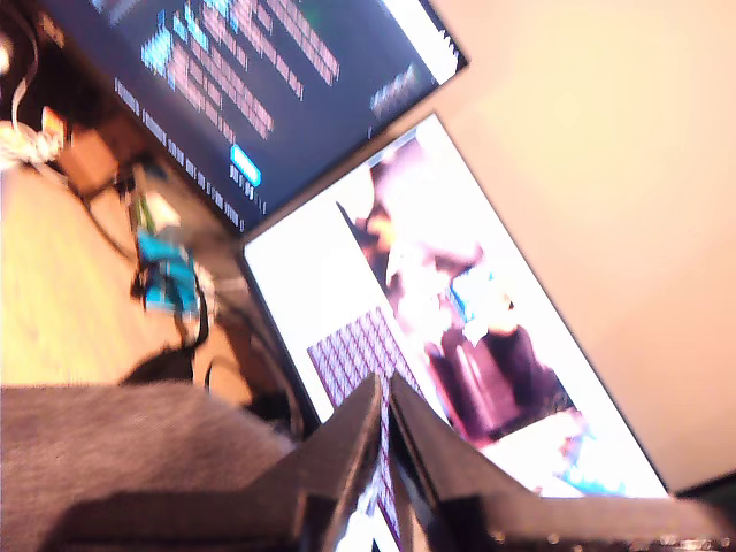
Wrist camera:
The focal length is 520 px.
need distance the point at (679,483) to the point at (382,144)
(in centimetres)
51.5 cm
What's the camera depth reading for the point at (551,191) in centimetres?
63.3 cm
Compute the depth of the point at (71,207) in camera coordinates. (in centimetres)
65.3 cm
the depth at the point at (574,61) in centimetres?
62.3 cm
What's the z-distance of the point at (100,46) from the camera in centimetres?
60.0 cm
